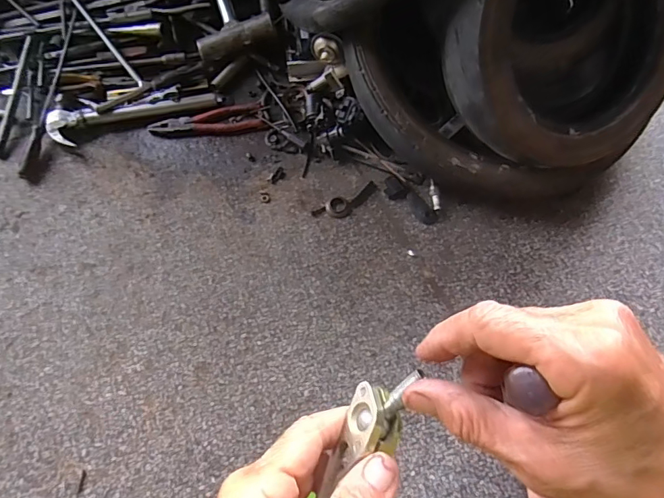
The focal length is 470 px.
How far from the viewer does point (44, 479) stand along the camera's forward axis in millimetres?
611

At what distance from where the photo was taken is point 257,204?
0.781 meters

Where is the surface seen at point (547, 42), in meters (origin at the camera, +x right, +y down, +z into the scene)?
(0.354, -0.340, 0.760)

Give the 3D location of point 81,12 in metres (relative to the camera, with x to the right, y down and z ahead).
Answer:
(-0.470, -0.445, 0.868)

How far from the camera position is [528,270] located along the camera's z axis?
29.49 inches

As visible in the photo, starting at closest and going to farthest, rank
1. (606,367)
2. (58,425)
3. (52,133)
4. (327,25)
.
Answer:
1. (606,367)
2. (58,425)
3. (327,25)
4. (52,133)

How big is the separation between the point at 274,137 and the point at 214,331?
357 mm

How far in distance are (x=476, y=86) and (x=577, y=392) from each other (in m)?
0.537

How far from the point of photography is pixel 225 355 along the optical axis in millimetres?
678

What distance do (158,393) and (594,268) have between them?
690mm

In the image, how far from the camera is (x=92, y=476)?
0.615m

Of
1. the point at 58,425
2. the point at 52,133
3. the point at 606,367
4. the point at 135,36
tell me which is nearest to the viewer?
the point at 606,367

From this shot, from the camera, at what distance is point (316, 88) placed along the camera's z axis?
859mm

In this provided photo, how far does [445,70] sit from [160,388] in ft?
1.977

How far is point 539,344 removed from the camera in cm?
17.1

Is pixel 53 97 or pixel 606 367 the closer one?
pixel 606 367

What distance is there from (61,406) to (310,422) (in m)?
0.569

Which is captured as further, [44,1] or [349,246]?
[44,1]

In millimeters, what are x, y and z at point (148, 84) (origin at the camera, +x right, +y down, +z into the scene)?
(-332, -300, 842)

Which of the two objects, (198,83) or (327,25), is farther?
(198,83)

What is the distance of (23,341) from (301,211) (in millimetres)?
447

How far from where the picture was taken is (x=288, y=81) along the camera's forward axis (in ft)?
2.901

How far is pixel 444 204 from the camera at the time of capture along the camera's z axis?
0.794 meters
